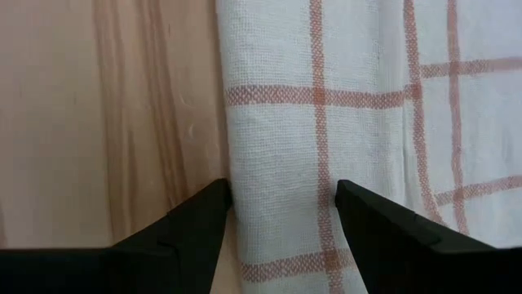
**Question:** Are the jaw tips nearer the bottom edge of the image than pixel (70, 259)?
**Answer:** no

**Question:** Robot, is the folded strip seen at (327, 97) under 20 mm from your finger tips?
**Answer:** no

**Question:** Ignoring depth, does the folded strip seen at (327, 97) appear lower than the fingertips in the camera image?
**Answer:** no

